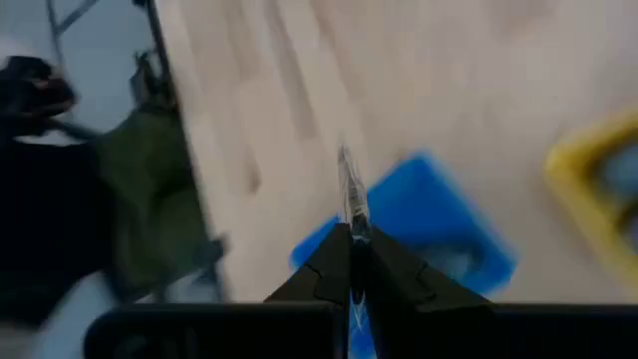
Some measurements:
[INFO] the blue bin seen at (438, 215) to the spot at pixel (130, 132) dist (inches): 26.7
[INFO] farther target (the spot at pixel (130, 132), the blue bin seen at (438, 215)): spot at pixel (130, 132)
[INFO] the spot at pixel (422, 91) depth (from camera) (inches): 12.5
